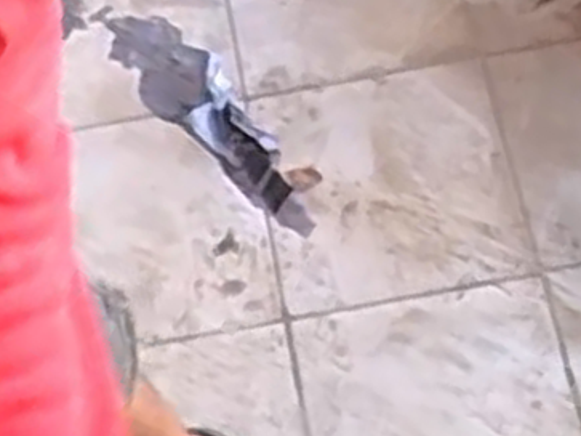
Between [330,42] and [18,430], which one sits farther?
[330,42]

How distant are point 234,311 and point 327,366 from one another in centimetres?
12.1

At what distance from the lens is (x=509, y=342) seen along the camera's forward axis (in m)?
1.29

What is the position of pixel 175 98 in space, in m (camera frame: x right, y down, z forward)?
(-0.139, -0.144, 1.437)

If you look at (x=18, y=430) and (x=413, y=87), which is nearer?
(x=18, y=430)

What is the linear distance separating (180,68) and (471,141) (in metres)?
0.37

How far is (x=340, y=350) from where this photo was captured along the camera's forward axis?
130.2 cm

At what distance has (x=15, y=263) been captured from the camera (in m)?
0.34

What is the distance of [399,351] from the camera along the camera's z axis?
4.263 ft

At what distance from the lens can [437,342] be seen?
4.265 ft

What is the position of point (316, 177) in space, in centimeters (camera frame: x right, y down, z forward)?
(3.0, -4.8, 138.9)

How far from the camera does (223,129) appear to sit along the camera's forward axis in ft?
4.66

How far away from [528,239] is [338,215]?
0.22 metres

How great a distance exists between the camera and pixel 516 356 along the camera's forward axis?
1.29m

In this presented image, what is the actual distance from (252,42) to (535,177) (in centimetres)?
38.6

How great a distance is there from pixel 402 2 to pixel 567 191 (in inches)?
13.00

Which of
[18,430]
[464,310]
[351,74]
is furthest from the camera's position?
[351,74]

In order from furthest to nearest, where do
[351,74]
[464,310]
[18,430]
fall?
[351,74] → [464,310] → [18,430]

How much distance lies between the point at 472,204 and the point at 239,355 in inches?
12.72

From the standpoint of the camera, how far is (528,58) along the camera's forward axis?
4.726 feet

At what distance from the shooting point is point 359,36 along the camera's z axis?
148.2cm

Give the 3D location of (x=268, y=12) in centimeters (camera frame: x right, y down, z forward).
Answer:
(-2.8, -25.8, 149.1)
